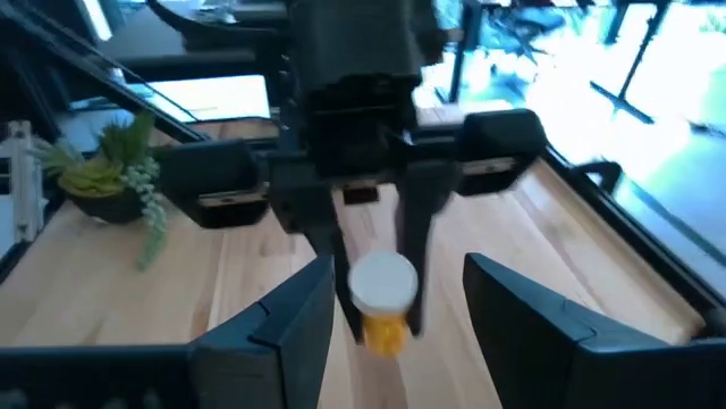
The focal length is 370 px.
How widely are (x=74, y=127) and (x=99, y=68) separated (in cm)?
8.9

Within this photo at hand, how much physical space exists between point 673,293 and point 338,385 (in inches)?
14.67

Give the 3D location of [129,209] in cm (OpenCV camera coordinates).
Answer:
(-30.1, 0.7, 45.7)

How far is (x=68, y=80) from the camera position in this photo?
17.34 inches

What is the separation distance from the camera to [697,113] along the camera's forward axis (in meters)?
2.698

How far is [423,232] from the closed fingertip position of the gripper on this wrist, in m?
0.080

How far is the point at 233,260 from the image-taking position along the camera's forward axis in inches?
16.81

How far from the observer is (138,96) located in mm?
475

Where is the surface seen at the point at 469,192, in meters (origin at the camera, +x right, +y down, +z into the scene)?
(0.056, -0.007, 0.208)

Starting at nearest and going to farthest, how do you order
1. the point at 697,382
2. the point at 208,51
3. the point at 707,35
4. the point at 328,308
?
the point at 697,382
the point at 328,308
the point at 208,51
the point at 707,35

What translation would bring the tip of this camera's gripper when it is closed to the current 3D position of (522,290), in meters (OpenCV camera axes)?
(0.023, 0.000, -0.029)

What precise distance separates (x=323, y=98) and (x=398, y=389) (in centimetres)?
26.3

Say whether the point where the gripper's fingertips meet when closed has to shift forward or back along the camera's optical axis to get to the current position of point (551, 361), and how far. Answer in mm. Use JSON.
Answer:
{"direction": "back", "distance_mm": 44}

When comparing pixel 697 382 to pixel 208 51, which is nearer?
pixel 697 382

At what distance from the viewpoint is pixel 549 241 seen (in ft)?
1.503

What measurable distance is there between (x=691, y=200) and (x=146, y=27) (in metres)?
2.500

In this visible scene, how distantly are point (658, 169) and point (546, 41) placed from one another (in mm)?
1782

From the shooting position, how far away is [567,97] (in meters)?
2.916

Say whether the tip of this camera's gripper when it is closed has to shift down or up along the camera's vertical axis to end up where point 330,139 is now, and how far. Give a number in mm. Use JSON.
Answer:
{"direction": "up", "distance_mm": 49}

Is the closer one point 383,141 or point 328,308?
point 328,308

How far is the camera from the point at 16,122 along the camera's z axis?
0.459 meters

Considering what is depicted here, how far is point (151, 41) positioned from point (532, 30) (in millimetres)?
3316

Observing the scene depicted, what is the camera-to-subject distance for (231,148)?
159 millimetres

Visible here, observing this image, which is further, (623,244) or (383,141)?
(623,244)

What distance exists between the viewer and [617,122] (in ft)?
8.548

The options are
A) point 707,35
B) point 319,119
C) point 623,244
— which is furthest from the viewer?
point 707,35

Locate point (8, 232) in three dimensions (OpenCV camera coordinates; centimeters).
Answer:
(-45.2, 3.5, 45.5)
